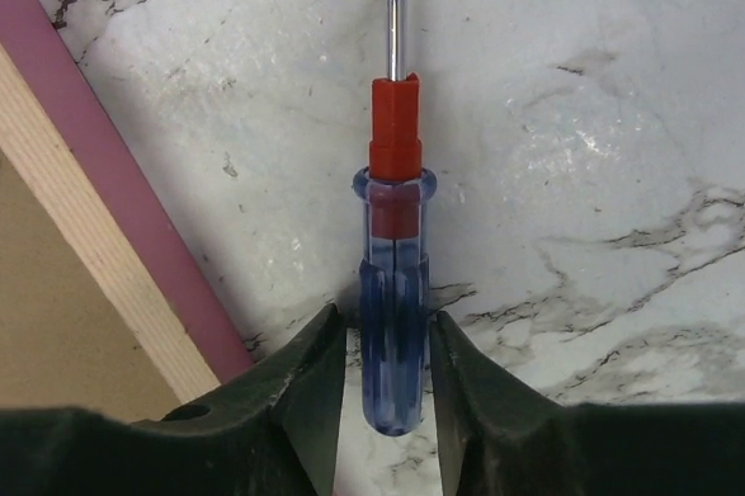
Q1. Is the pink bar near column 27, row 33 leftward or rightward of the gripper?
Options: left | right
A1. left

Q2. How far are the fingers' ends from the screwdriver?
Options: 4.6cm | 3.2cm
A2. 4.6cm

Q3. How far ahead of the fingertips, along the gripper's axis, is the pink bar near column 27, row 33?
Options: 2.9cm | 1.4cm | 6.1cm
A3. 2.9cm

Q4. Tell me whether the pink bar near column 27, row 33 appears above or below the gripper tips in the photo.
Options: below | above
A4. above

